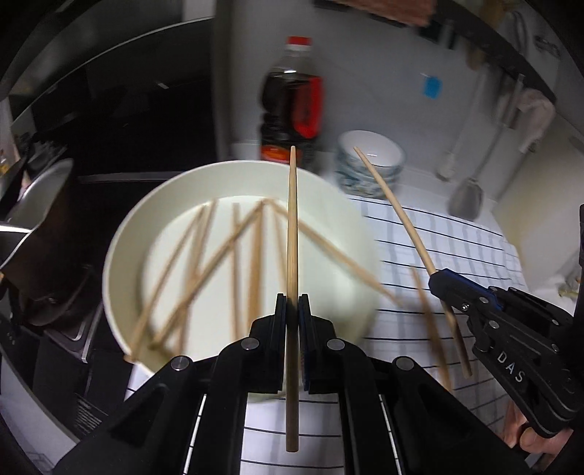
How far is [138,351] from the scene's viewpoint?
142 mm

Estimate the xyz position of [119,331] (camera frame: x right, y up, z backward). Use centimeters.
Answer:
(-14.8, -7.5, -13.9)

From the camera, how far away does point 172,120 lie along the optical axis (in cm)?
30.3

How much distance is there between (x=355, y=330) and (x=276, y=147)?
0.272 metres

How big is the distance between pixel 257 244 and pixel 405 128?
1.204 feet

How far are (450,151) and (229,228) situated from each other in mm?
478

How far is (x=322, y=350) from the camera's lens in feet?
0.260

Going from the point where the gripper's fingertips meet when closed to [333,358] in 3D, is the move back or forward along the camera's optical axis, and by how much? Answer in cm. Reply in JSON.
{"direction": "back", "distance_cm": 5.6}

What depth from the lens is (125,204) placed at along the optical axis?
1.115 feet

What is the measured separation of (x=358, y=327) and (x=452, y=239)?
310mm

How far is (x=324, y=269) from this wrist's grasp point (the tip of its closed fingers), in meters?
0.143

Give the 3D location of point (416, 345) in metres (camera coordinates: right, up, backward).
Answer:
(0.160, -0.130, -0.235)

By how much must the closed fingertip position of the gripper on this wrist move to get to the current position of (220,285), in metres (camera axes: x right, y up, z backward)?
(-0.080, -0.012, -0.109)

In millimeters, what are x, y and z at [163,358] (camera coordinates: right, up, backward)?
(-128, -113, -175)

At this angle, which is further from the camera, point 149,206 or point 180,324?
point 149,206

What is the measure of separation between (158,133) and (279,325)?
1.332 feet

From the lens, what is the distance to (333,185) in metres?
0.413

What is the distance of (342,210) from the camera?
273mm

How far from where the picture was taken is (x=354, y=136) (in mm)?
360

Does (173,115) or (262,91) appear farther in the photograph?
(173,115)

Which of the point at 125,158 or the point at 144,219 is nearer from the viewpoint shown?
the point at 144,219

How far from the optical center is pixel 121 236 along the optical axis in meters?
0.200

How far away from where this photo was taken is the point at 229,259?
0.261 m

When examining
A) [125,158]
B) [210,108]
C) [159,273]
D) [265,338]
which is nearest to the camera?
[265,338]

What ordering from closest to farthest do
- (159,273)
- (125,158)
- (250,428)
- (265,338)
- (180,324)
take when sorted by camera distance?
(265,338) < (250,428) < (180,324) < (159,273) < (125,158)

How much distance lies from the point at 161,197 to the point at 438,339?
0.418 meters

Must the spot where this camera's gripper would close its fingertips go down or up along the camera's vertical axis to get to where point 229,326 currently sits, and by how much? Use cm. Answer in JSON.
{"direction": "down", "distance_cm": 4.9}
